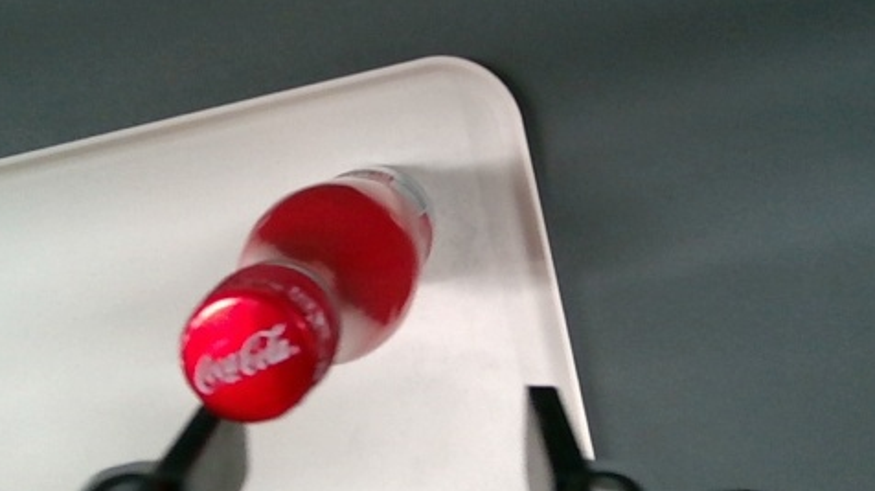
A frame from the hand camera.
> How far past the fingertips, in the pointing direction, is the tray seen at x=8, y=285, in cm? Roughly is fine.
Something like 16 centimeters.
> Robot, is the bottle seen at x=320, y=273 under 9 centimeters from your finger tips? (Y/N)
Y
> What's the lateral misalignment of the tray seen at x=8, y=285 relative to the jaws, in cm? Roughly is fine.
Estimate: 18 centimeters to the left.
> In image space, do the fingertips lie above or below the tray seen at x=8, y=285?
The fingertips appear below the tray seen at x=8, y=285 in the picture.
